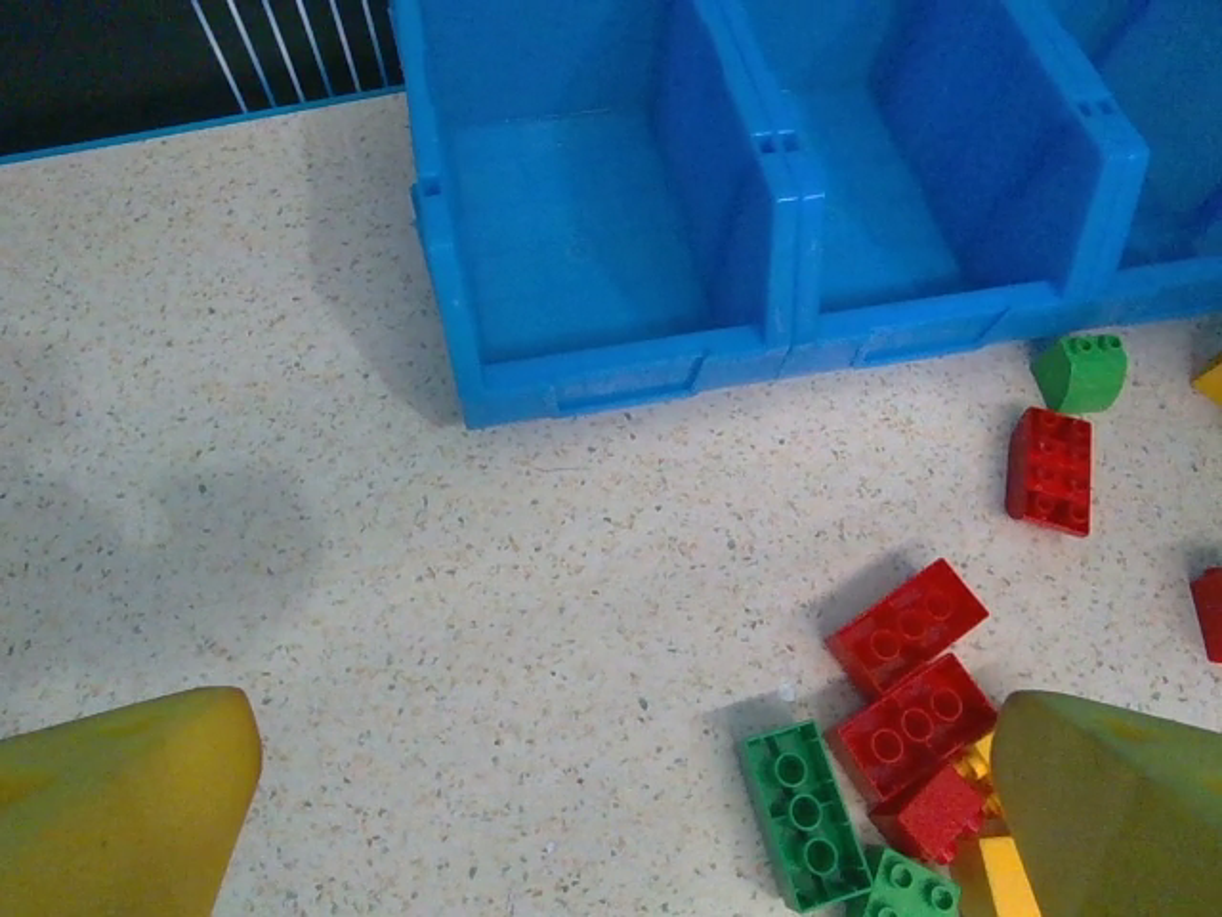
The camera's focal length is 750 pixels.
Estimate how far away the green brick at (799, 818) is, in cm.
30.4
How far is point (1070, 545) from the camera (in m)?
0.364
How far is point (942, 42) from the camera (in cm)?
41.0
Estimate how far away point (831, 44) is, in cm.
46.6
